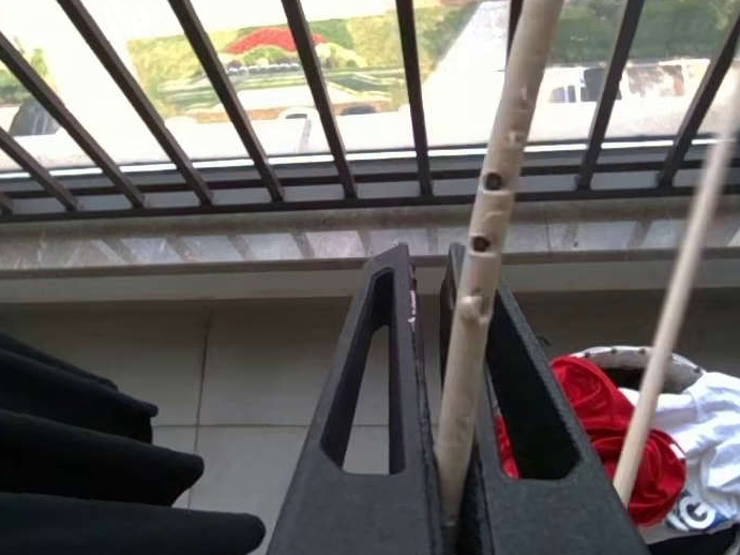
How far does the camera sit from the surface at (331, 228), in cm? ~123.8 cm
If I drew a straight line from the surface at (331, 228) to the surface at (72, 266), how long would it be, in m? ~0.478 m
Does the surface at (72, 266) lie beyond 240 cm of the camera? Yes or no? no
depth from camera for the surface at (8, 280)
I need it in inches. ~53.3 in
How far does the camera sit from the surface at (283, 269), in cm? ~124.5 cm
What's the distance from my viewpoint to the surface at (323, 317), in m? ~1.456 m
